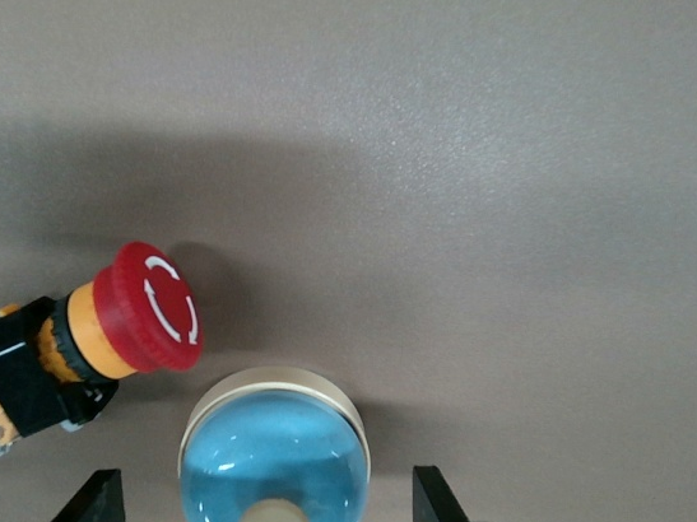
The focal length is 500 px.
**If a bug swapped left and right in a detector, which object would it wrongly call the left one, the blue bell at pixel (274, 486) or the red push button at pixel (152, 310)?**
the blue bell

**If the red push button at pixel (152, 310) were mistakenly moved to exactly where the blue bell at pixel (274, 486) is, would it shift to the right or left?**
right

